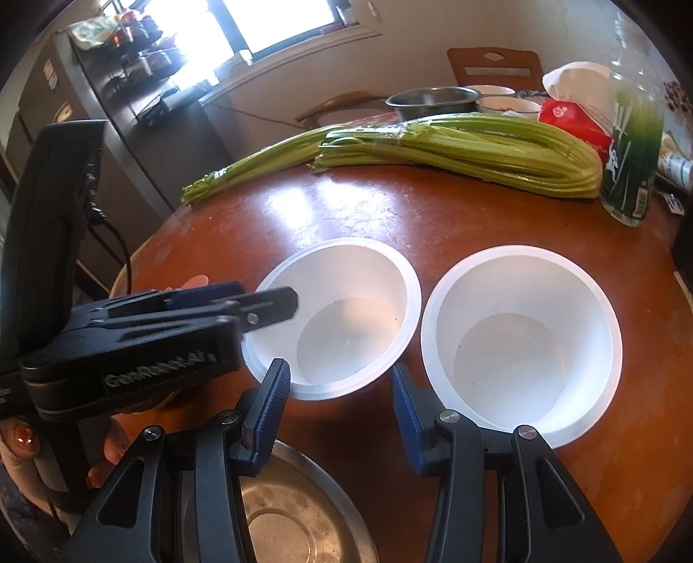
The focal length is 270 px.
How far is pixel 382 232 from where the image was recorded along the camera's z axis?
0.251 metres

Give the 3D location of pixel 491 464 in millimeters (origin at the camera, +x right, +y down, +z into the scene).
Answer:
(48, 53, 63)

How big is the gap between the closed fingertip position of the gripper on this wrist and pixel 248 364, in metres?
0.054

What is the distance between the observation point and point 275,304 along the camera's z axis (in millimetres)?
137

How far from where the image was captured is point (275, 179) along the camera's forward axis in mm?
432

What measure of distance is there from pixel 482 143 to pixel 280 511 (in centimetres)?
36.3

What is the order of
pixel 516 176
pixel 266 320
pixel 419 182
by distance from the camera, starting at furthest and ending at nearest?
pixel 419 182, pixel 516 176, pixel 266 320

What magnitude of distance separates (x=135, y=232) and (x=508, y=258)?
1.182 meters

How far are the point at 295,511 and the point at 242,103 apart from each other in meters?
1.456

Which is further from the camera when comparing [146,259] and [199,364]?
[146,259]

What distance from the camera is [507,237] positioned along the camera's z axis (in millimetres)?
197

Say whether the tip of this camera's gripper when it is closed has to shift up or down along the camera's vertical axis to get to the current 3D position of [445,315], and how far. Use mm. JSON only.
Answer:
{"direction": "up", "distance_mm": 27}

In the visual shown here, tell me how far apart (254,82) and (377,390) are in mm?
1373

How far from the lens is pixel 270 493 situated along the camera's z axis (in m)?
0.133

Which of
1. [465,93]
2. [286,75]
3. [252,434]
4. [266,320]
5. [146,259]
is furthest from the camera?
[286,75]

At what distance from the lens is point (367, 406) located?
0.157 meters

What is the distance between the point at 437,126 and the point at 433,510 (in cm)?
37.1

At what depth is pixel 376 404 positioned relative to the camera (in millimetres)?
156

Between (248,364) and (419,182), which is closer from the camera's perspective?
(248,364)

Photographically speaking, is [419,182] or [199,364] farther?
[419,182]

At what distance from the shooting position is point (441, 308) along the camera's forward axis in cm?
12.3

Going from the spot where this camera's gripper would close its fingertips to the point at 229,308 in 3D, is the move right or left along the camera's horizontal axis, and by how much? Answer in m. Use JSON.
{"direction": "left", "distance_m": 0.049}

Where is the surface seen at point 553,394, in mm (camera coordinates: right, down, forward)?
(123, 57, 111)

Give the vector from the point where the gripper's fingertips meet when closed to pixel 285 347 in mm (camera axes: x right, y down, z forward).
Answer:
(-38, -2, 43)

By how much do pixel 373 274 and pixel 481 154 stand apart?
189mm

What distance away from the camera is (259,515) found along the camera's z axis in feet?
0.409

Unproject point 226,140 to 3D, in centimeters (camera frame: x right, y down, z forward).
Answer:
(-60.8, -81.8, 114.2)
